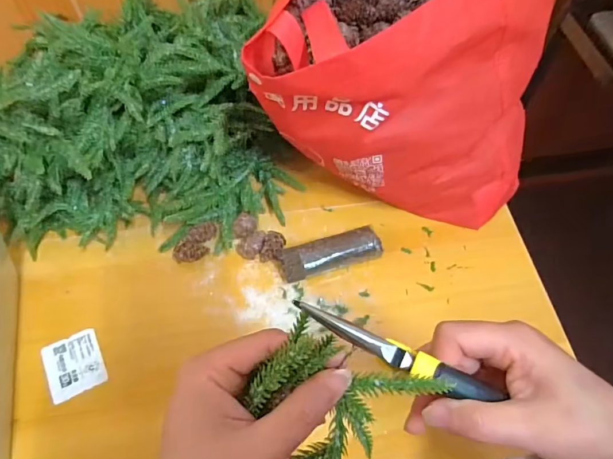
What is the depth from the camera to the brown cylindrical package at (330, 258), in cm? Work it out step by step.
Edge pixels: (279, 269), (378, 236)
True span across the line of sight ~ 11.2 cm
Span in pixels = sqrt((378 - 279)**2 + (269 - 236)**2) = 104 px
Focal length ~ 420 px
Distance from the camera = focal length * true span / span in pixels = 420 * 11.2 / 104 = 45.2 cm
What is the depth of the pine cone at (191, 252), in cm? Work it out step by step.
Edge pixels: (172, 252), (209, 252)
True span across the line of sight ~ 4.0 cm
Span in pixels = 209 - 172 = 37 px
Distance from the camera = focal length * true span / span in pixels = 420 * 4.0 / 37 = 45.4 cm
